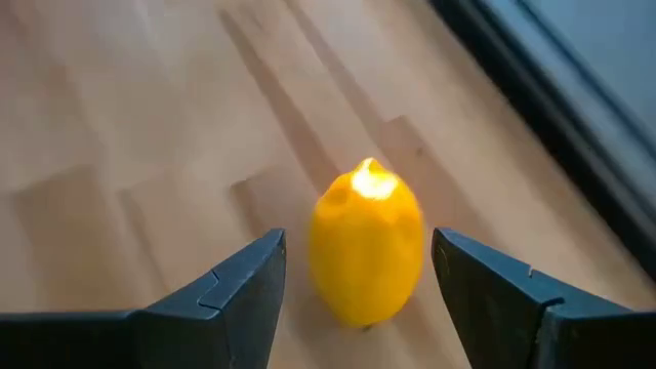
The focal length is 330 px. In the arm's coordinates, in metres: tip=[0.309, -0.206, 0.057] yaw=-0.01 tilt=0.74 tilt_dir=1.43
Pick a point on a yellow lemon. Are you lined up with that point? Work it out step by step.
Yellow lemon: pixel (365, 232)
Spot straight below the gripper: (353, 254)
Gap right in the picture: about 0.005 m
Gap up in the picture: about 0.009 m
Picture right, in the arm's axes = (cos(yaw), sin(yaw)) = (cos(-0.01), sin(-0.01)) = (1.000, -0.010)
Picture up, in the arm's axes = (-sin(yaw), cos(yaw)) = (0.010, 1.000)
Move = gap right * picture right + gap up * picture up = 0.005 * (1.000, -0.010) + 0.009 * (0.010, 1.000) = (0.005, 0.009) m
New position = tip + move = (0.309, -0.206) + (0.005, 0.009) = (0.314, -0.197) m
Distance to move = sqrt(0.005^2 + 0.009^2) = 0.010 m
Lined up (within 0.02 m)? 0.010 < 0.02, so yes
